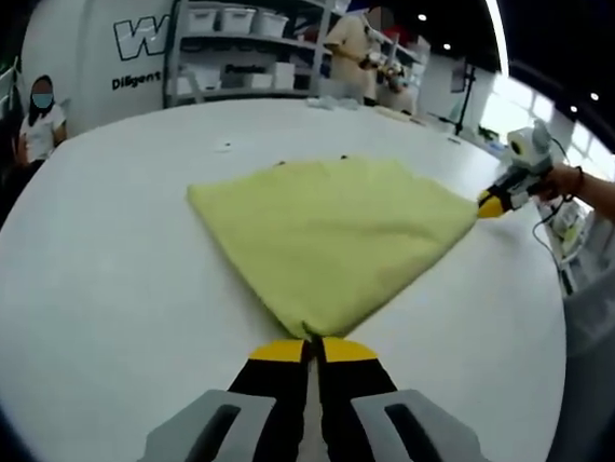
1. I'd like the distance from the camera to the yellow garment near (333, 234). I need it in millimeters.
184 millimeters
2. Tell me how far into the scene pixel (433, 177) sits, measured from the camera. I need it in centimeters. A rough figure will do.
40 centimeters
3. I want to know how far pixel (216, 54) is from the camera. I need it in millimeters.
1784 millimeters
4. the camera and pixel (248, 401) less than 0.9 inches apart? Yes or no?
No
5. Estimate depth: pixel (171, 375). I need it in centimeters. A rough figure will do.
9 centimeters
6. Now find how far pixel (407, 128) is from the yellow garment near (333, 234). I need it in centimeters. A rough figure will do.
95 centimeters
